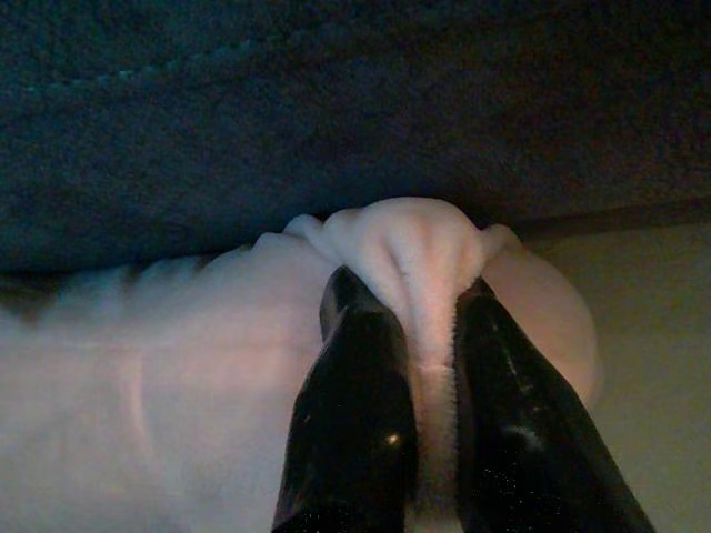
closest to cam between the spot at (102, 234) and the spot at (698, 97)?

the spot at (698, 97)

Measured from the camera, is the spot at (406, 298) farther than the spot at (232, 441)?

nope

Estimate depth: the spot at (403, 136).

8.0 cm

